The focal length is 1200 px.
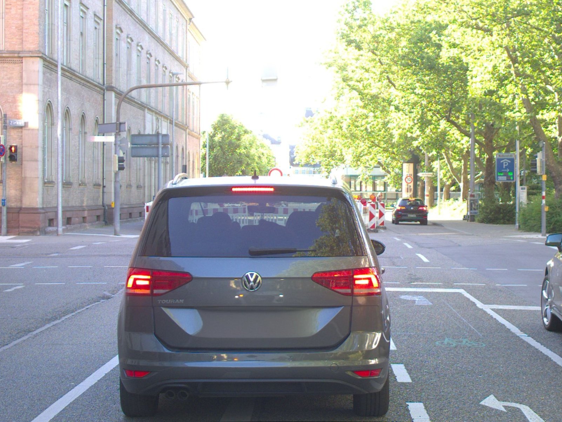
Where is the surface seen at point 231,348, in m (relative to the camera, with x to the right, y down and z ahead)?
(-0.30, 0.82, 7.26)

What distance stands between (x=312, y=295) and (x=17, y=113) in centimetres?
3399

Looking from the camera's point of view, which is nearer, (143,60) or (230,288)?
(230,288)

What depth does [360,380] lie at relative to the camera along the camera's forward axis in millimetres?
7341

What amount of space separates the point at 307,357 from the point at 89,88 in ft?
132

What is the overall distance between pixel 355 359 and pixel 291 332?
1.37 feet

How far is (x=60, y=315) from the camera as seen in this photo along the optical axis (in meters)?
15.2

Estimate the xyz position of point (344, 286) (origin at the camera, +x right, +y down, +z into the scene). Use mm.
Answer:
(385, 454, 7325)

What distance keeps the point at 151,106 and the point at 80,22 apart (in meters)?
15.5

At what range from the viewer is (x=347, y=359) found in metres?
7.23

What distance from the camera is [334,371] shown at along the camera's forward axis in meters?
7.19

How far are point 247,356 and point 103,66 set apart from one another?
43.4 m

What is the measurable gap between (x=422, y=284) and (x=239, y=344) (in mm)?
12823

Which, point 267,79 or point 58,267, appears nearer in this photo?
point 58,267

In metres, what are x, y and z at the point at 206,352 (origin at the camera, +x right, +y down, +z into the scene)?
(-0.45, 0.85, 7.26)

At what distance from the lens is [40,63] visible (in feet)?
131

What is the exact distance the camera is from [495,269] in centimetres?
2377

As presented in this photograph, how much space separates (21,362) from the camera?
10.9 m

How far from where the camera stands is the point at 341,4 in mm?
66448

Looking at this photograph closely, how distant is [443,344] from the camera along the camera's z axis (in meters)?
12.0

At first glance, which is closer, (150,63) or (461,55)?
(461,55)

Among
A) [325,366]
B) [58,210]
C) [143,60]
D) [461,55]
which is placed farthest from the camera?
[143,60]

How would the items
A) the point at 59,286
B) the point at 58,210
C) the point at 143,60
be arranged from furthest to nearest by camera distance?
the point at 143,60 > the point at 58,210 > the point at 59,286
